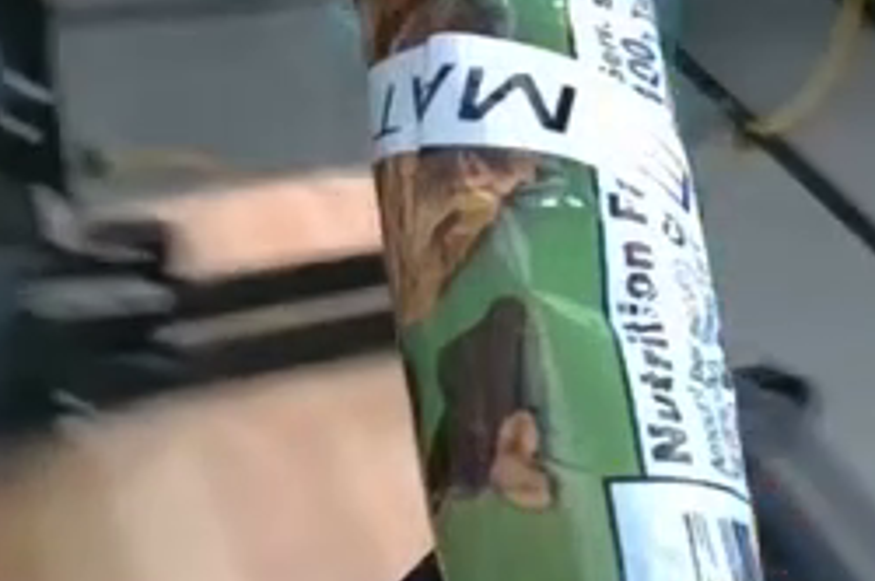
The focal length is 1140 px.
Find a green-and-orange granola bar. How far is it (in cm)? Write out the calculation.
Location: (537, 257)
Edge pixels: (407, 388), (718, 341)
Size in pixels = √((718 - 407)² + (388 - 341)²) = 315 px
Physical size ≈ 2.2 cm
Distance from the camera = focal length · physical size / size in pixels = 1140 · 2.2 / 315 = 8.0 cm
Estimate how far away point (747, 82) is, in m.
2.897
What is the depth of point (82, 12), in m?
2.732
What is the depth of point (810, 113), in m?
2.825
